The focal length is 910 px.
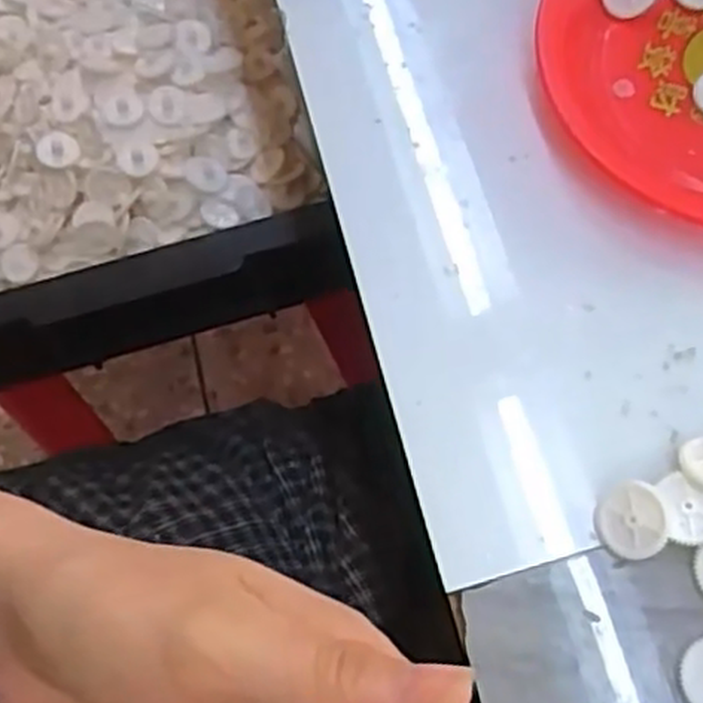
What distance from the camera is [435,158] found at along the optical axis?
0.325 metres

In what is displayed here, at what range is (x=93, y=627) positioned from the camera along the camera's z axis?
206 millimetres

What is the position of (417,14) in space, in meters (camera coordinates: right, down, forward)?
(0.026, -0.130, 0.351)

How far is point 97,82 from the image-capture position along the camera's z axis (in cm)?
50.7

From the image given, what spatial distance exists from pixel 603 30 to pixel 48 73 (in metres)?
0.335

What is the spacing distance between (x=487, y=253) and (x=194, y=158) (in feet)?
0.785

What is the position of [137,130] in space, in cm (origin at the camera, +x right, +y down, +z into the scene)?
(-11.3, -11.8, 50.2)

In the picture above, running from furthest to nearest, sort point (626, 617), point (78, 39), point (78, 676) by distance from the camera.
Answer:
point (78, 39) > point (626, 617) > point (78, 676)

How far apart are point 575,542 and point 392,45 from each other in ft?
0.650

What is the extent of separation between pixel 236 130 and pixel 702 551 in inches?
13.65

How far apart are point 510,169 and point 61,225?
296 mm

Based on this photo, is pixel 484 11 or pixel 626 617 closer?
pixel 626 617

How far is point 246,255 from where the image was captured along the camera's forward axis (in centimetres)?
42.0

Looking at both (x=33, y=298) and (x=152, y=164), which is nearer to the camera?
(x=33, y=298)

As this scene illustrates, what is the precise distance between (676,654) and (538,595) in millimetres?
41

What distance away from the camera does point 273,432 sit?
498 mm

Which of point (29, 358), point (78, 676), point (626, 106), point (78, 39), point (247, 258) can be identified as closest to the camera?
point (78, 676)

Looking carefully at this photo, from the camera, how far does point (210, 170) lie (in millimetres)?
492

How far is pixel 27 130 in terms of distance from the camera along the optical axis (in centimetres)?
52.3

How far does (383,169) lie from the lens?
0.324 metres

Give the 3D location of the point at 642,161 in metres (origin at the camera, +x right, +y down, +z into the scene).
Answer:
(0.103, -0.067, 0.311)

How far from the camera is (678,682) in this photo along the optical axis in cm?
24.1

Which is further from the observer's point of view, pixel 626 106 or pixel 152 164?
pixel 152 164
